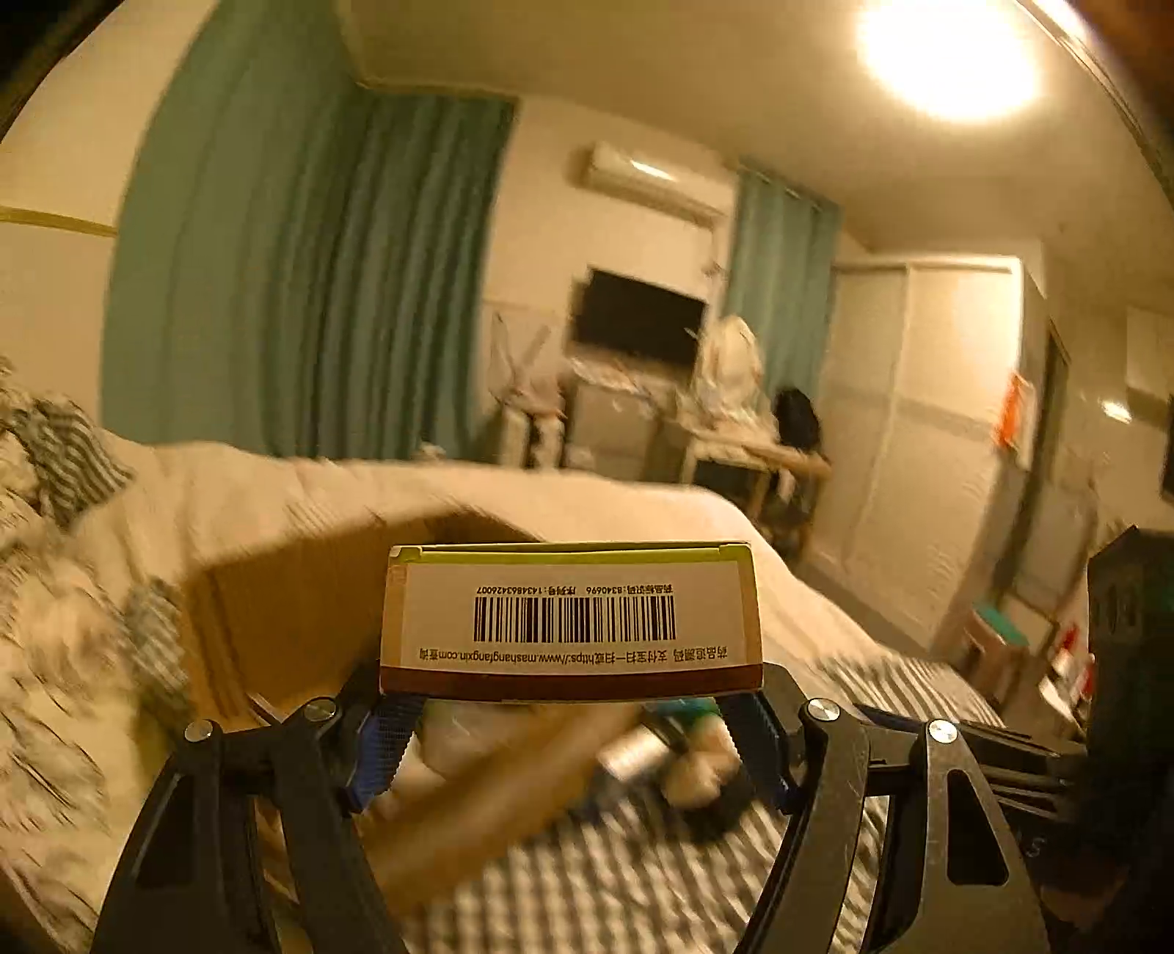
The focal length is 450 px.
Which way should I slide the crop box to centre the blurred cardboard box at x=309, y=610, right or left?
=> left
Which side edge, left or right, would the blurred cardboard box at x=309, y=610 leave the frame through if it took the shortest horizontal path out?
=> left
